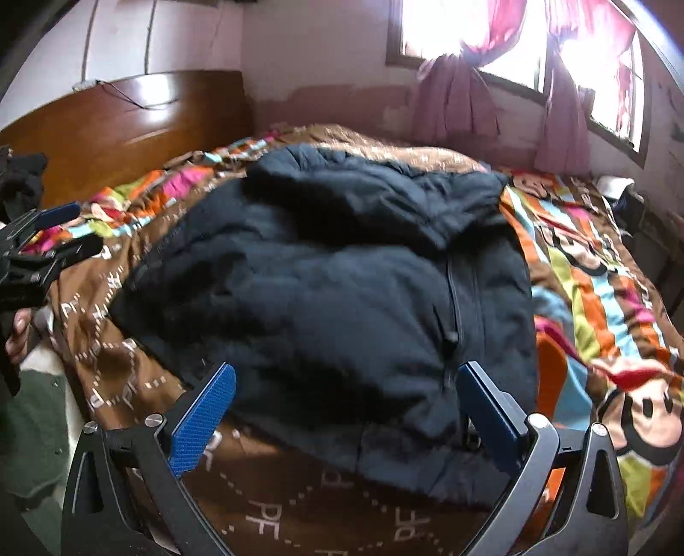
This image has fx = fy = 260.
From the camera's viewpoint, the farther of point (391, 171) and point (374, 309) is point (391, 171).
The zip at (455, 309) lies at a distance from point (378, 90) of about 1395 mm.
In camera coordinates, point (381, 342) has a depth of 191 mm.
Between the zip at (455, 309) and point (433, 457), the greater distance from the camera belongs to the zip at (455, 309).
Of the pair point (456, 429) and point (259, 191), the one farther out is point (259, 191).
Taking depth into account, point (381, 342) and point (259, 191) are 333 mm apart.
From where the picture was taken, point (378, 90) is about 1115 mm away.
